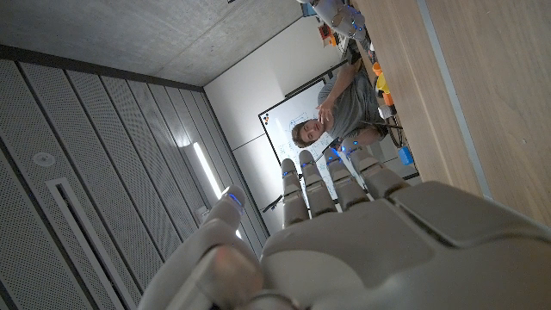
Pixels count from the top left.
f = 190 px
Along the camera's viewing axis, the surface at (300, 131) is 4.4 feet out.
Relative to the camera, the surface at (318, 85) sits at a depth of 5.9 feet.
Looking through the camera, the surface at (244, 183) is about 8.6 feet away.
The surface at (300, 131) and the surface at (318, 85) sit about 2.3 feet from each other.
